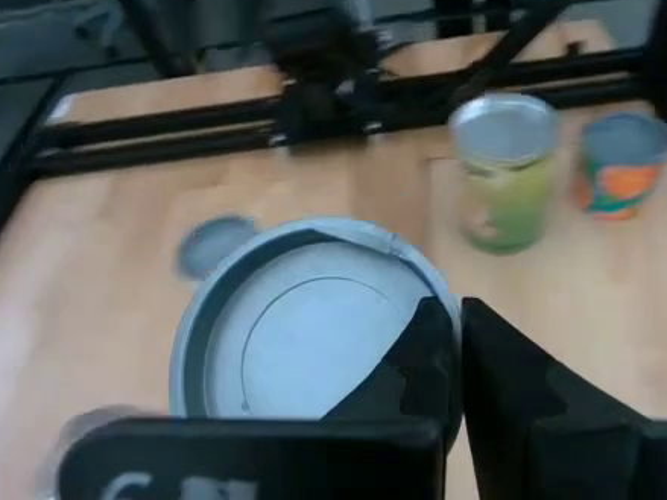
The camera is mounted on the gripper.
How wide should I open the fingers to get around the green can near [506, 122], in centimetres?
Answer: 6.1 centimetres
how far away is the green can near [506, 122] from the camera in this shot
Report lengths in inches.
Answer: 12.8 inches
